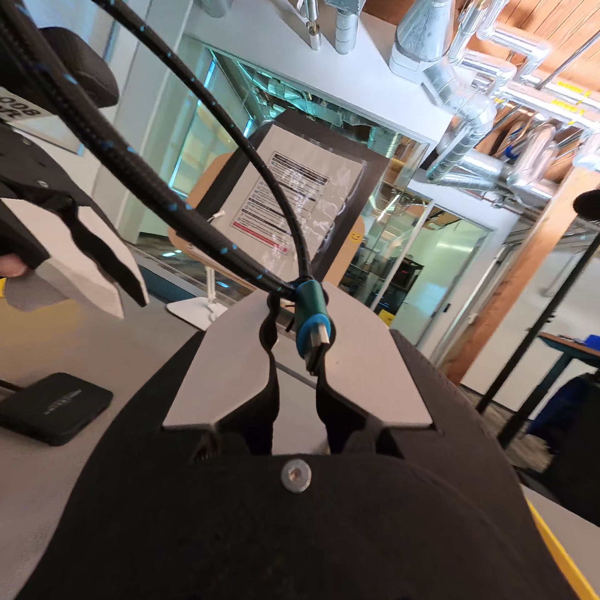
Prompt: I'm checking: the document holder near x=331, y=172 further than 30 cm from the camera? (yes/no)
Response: Yes

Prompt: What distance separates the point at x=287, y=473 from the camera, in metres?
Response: 0.051 m

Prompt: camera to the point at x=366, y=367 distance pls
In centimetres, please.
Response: 7.9 cm

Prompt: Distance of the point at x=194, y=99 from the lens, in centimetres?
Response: 366.9 cm

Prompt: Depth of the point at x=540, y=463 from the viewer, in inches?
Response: 111.1 in

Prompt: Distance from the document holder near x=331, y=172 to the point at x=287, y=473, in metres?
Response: 0.533 m

